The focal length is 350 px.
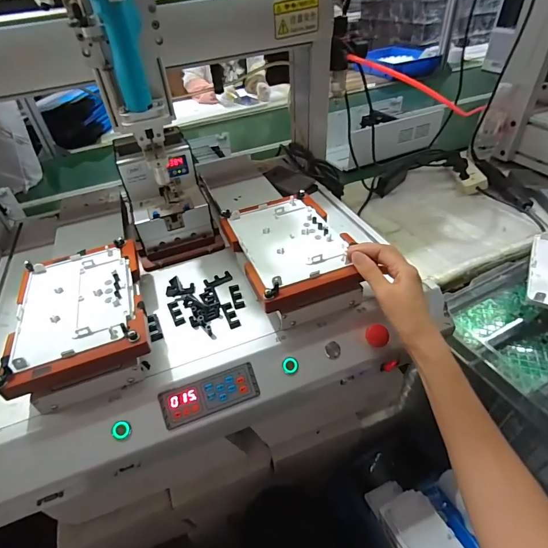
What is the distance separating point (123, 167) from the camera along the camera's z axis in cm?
55.1

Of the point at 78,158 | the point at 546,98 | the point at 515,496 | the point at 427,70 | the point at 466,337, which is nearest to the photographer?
the point at 515,496

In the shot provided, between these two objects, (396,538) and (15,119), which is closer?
(396,538)

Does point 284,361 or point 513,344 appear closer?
point 284,361

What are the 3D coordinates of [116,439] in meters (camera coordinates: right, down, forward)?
(-0.181, 0.188, 0.391)

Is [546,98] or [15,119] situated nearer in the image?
[546,98]

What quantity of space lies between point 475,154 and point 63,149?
5.152 feet

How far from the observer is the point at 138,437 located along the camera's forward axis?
1.312 ft

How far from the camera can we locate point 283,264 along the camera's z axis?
0.470 metres

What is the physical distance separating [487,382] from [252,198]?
495 mm

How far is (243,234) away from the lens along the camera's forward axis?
0.519 metres

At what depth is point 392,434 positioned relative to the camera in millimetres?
823

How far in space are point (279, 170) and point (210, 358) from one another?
488mm

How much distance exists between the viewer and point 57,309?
0.428 m

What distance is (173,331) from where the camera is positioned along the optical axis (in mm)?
474

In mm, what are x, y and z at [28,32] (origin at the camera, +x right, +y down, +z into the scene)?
(-563, -554, 750)

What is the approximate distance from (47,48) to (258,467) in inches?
41.76

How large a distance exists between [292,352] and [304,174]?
0.445 meters

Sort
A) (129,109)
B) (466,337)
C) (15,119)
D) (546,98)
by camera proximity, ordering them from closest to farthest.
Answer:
1. (129,109)
2. (466,337)
3. (546,98)
4. (15,119)

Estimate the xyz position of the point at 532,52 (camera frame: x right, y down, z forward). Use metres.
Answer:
(0.595, -0.514, 0.832)

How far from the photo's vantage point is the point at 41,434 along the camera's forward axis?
0.379m

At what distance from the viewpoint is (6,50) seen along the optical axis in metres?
0.712

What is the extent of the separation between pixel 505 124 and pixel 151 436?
1.080 meters
